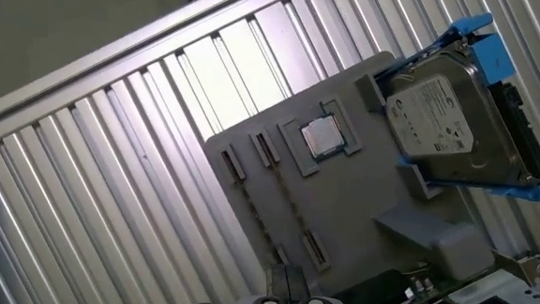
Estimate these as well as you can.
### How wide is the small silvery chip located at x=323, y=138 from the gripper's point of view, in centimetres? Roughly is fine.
Something like 3 centimetres.

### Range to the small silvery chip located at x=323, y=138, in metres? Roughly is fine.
Approximately 0.35 metres.

